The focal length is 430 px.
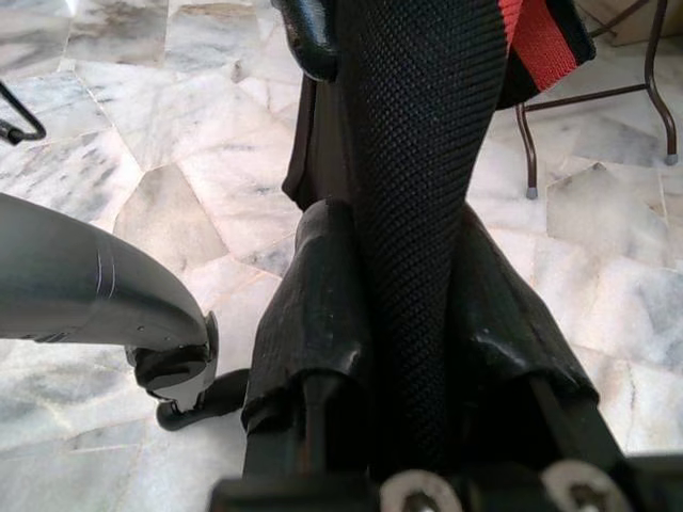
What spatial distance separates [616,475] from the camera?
62mm

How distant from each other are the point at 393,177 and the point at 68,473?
0.892m

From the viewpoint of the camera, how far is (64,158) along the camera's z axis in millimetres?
1220

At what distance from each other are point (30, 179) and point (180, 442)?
35.19 inches

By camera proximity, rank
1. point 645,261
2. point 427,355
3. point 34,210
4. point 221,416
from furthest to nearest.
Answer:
point 645,261 > point 221,416 > point 34,210 > point 427,355

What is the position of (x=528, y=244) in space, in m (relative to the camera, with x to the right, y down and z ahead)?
(0.458, -0.022, 1.045)

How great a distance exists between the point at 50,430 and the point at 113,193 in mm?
606

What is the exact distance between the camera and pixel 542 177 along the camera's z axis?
1181mm

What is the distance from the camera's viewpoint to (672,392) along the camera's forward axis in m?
0.846

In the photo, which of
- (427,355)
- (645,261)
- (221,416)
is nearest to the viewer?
(427,355)

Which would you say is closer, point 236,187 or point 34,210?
point 34,210

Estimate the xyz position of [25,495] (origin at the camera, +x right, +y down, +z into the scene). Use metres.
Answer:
(-0.517, 0.394, 0.705)

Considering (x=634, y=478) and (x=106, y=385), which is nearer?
(x=634, y=478)

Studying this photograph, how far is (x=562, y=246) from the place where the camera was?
3.410ft

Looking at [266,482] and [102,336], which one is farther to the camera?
[102,336]

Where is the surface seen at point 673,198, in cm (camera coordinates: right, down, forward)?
(87.8, -14.6, 112.5)

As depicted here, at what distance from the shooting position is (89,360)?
826 mm

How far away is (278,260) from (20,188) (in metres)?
0.763

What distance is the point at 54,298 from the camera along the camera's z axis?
0.288 meters

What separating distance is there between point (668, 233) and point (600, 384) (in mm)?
479

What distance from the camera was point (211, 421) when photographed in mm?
752

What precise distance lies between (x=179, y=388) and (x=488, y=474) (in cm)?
51.8

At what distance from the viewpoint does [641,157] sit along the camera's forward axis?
122.1cm
